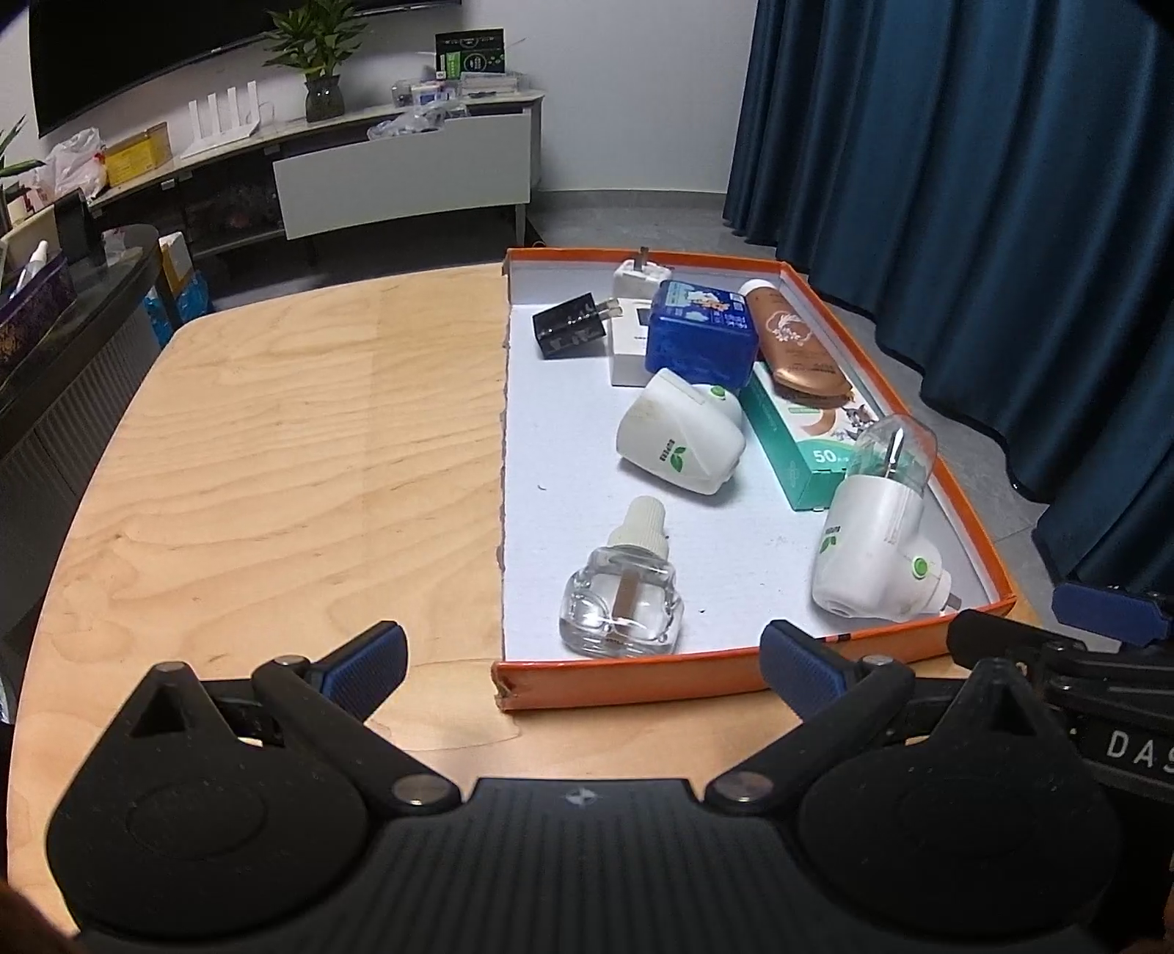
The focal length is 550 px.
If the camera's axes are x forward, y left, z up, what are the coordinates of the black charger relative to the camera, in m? (0.351, 0.010, 0.116)
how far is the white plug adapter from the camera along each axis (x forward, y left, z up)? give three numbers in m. (0.383, -0.034, 0.164)
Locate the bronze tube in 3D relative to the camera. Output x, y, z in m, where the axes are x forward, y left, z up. (0.314, -0.130, 0.099)
